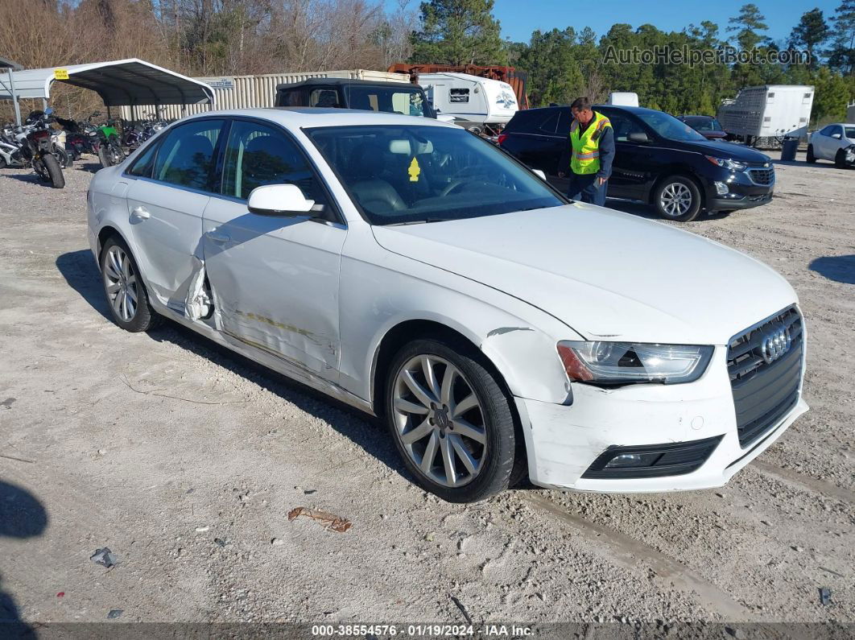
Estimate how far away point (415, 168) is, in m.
3.74
